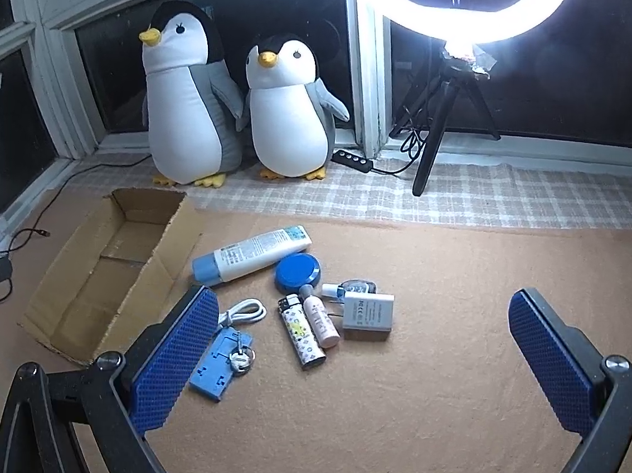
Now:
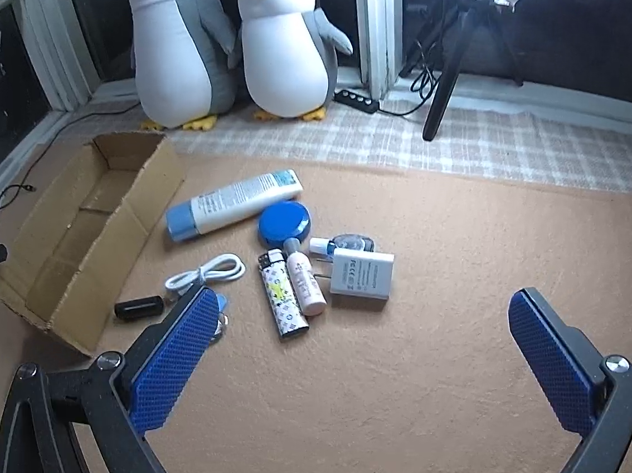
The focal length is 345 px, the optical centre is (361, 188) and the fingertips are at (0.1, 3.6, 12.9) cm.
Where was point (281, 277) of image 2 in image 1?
[299, 317]
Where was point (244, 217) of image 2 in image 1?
[262, 267]
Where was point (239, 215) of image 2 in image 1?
[258, 265]
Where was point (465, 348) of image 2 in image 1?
[457, 366]
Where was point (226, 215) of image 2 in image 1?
[247, 266]
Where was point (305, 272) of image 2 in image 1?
[320, 312]
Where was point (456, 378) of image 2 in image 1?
[451, 391]
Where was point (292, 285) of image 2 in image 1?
[309, 323]
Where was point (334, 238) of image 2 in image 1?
[342, 283]
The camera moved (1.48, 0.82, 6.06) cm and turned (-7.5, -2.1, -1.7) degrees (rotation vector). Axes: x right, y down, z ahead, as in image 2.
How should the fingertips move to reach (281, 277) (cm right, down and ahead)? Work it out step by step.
Match in image 1: (299, 317)
Lens distortion: small
Corrected for the turn = (299, 317) rotated by (7.5, 2.1, 1.7) degrees = (311, 265)
Shift in x = 311 − 281 = 30 px
Pixels from centre = 311 − 361 = -50 px
Depth = (focal length × move right − pixels from centre × move ahead) / shift = (345 × 1.48 − (-50) × 6.06) / 30 = (510.6 − (-303)) / 30 = 813.6 / 30 = 27.1 cm
Right of the camera ≈ -6.6 cm
Down from the camera ≈ 7.3 cm
From the fingertips = (right, down, depth) − fingertips = (-6.6, 7.3, 27.1) − (0.1, 3.6, 12.9) = (-6.7, 3.7, 14.2) cm
Would closing now pinch that exact spot? no
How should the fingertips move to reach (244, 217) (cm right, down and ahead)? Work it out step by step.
Match in image 1: (262, 267)
Lens distortion: small
Corrected for the turn = (262, 267) rotated by (7.5, 2.1, 1.7) degrees = (276, 217)
Shift in x = 276 − 244 = 32 px
Pixels from centre = 276 − 361 = -85 px
Depth = (focal length × move right − pixels from centre × move ahead) / shift = (345 × 1.48 − (-85) × 6.06) / 32 = (510.6 − (-515.1)) / 32 = 1025.7 / 32 = 32.1 cm
Right of the camera ≈ -11.5 cm
Down from the camera ≈ 2.8 cm
From the fingertips = (right, down, depth) − fingertips = (-11.5, 2.8, 32.1) − (0.1, 3.6, 12.9) = (-11.6, -0.8, 19.2) cm
Would closing now pinch that exact spot? no
